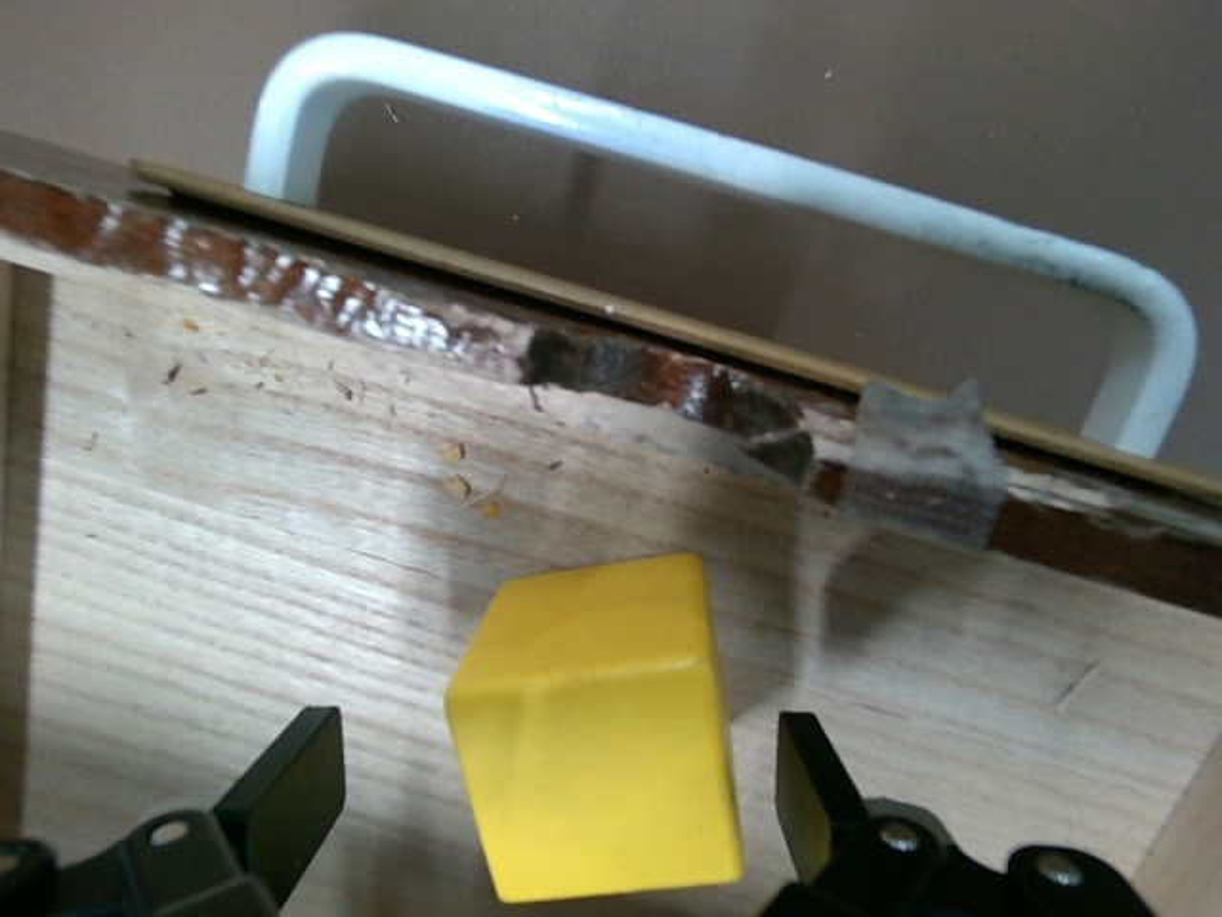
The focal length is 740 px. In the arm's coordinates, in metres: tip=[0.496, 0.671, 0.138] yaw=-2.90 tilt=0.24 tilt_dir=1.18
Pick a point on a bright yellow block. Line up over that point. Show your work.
Bright yellow block: pixel (602, 725)
Spot straight below the gripper: (567, 730)
Offset right in the image ≈ 0.013 m
Offset up in the image ≈ 0.023 m
Image right, in the arm's axes = (cos(yaw), sin(yaw)) = (cos(-2.90), sin(-2.90)) = (-0.971, -0.239)
Image up, in the arm's axes = (-sin(yaw), cos(yaw)) = (0.239, -0.971)
Move = offset right · image right + offset up · image up = 0.013 · (-0.971, -0.239) + 0.023 · (0.239, -0.971) = (-0.007, -0.025) m
Goal = tip + move = (0.496, 0.671) + (-0.007, -0.025) = (0.489, 0.646) m
Distance to move = √((-0.007)² + (-0.025)²) = 0.026 m
Lined up before moving (within 0.02 m)? 0.026 ≥ 0.02, so no
